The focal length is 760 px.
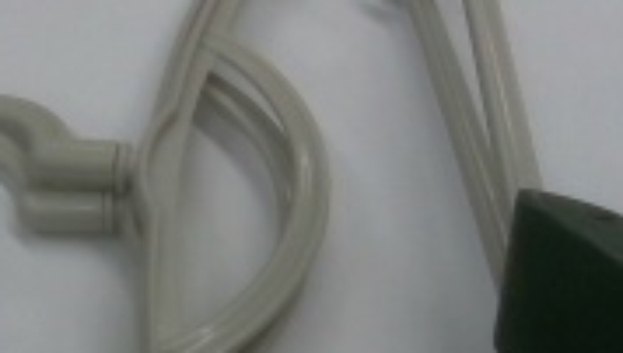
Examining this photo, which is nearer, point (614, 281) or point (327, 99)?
point (614, 281)

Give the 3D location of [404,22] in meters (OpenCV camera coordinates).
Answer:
(0.034, -0.059, 0.304)

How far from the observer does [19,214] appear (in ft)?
0.675

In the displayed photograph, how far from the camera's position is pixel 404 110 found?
27.1cm

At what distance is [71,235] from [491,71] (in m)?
0.136

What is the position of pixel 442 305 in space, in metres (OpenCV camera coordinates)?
(0.035, 0.036, 0.221)

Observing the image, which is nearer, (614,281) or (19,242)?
(614,281)

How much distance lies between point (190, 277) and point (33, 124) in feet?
0.218

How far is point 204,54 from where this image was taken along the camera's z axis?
9.72 inches

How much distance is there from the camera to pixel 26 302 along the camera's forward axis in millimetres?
192

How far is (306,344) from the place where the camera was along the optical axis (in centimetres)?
20.3

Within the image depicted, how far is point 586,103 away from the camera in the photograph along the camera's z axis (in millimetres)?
292

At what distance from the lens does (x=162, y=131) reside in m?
0.219

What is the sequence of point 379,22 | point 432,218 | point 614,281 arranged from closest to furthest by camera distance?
point 614,281 < point 432,218 < point 379,22

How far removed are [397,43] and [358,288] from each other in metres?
0.112

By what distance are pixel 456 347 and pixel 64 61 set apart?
0.507 ft

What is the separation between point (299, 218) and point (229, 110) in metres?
0.052

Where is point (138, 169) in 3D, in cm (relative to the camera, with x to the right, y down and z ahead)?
(-4.8, -0.2, 20.5)

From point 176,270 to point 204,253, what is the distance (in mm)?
19

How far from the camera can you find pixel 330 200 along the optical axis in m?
0.237

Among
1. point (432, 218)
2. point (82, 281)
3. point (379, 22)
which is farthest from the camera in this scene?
point (379, 22)

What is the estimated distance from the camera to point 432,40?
0.284m

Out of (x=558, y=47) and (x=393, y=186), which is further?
(x=558, y=47)
